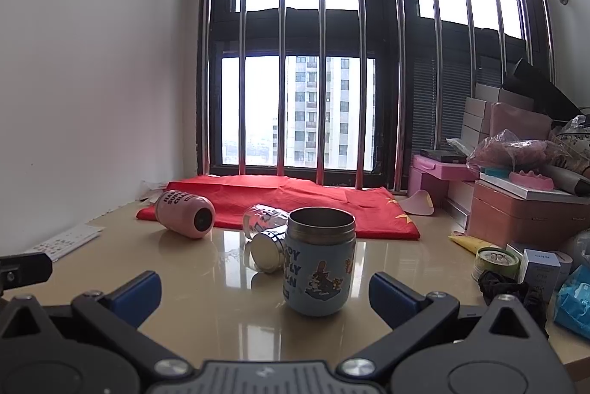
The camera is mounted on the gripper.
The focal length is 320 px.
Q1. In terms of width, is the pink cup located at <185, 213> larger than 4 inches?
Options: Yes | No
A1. No

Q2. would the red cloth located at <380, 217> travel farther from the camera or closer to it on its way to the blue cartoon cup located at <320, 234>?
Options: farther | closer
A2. closer

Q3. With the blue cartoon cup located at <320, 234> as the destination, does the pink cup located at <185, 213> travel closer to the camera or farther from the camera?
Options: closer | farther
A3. closer

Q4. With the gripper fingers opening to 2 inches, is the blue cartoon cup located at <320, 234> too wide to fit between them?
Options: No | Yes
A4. Yes

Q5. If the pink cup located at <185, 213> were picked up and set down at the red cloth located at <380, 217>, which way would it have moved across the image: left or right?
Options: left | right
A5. right

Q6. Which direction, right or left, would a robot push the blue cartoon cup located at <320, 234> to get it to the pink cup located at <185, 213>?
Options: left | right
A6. left

